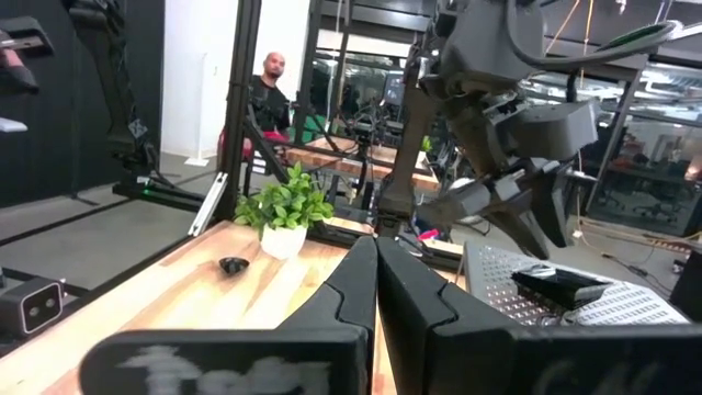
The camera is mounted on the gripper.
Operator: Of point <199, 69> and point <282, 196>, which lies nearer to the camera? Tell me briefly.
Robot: point <282, 196>
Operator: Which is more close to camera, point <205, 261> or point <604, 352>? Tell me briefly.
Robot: I'd say point <604, 352>.
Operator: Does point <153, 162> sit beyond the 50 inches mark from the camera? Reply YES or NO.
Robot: NO
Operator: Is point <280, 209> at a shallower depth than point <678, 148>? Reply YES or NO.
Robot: YES
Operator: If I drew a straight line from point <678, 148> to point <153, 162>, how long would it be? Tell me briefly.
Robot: About 221.0 inches apart.
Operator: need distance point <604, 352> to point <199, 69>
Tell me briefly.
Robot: 172.7 inches
